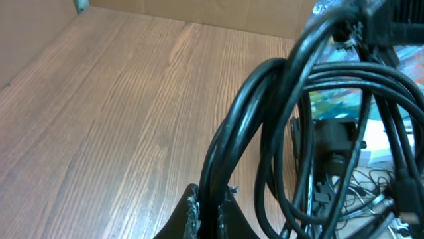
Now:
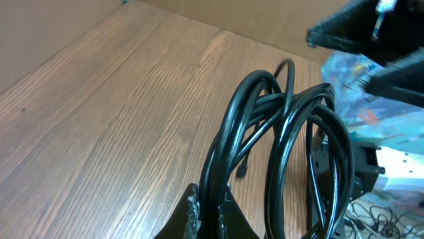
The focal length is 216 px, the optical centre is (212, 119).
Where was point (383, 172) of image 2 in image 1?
[364, 146]
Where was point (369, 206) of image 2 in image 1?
[368, 171]
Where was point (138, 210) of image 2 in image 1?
[122, 230]
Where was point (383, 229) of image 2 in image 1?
[384, 191]
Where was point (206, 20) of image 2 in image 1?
[170, 15]
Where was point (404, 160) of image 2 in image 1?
[383, 131]
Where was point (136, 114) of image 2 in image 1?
[108, 128]
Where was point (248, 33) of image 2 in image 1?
[215, 21]
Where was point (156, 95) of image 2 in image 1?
[126, 105]
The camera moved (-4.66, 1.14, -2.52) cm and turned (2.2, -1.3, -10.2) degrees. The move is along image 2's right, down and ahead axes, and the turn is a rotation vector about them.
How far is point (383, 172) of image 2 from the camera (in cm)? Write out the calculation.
In image 1: (364, 146)
Lens distortion: small
Corrected for the turn = (364, 146) rotated by (-2.2, 1.3, 10.2) degrees = (365, 183)
Shift in x = 365 - 383 = -18 px
Pixels from centre = 365 - 212 = 153 px
Depth = (focal length × move right - pixels from centre × move ahead) / shift = (216 × (-4.66) - 153 × (-2.52)) / (-18) = (-1006.56 - (-385.56)) / (-18) = -621 / (-18) = 34.5 cm
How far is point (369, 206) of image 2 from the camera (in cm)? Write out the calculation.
In image 1: (368, 171)
Lens distortion: small
Corrected for the turn = (368, 171) rotated by (-2.2, 1.3, 10.2) degrees = (365, 209)
Shift in x = 365 - 369 = -4 px, too small to triangulate
Depth ≈ 142.7 cm
